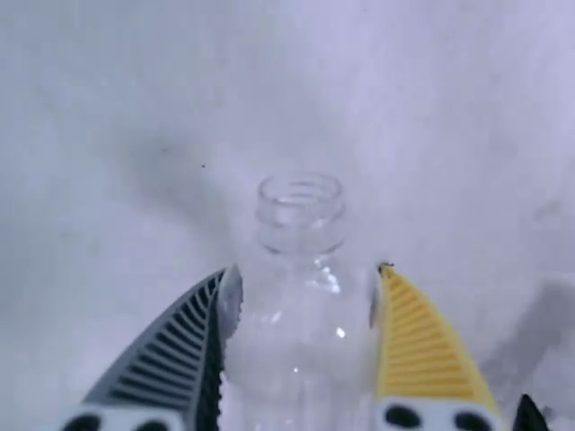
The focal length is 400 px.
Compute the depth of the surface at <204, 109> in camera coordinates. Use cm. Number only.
12.3
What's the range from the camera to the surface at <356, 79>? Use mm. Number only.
124
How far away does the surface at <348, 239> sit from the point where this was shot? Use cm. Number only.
13.2
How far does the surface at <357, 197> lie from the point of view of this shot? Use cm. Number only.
13.3
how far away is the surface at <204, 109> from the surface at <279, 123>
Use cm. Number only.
2.3
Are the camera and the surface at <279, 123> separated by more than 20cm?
no
